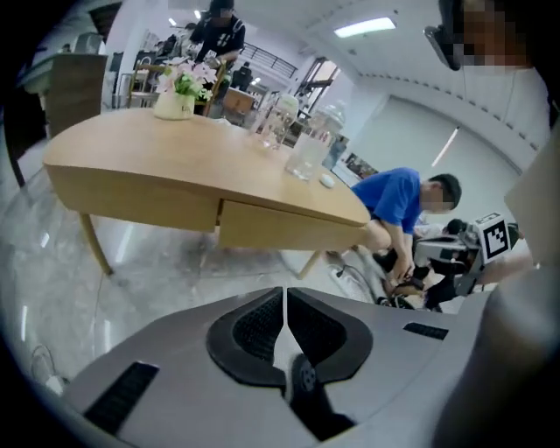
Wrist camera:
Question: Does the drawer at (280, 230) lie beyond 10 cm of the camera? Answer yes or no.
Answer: yes

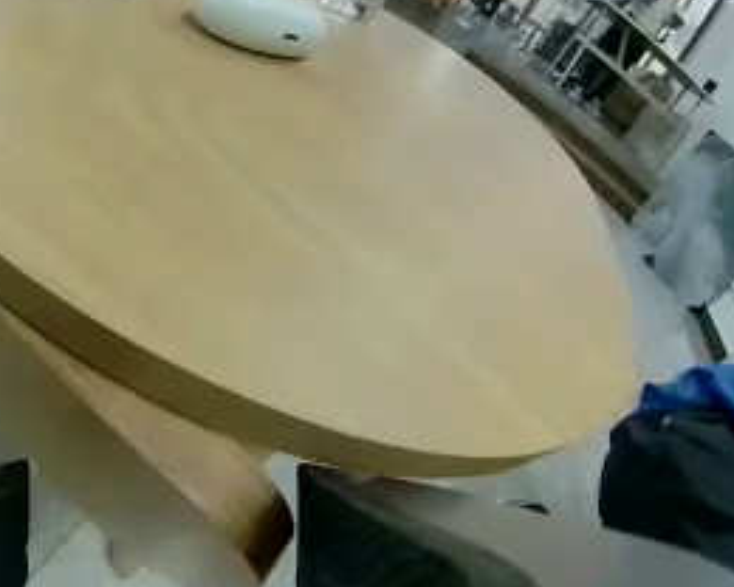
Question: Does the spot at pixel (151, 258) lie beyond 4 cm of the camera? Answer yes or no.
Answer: yes

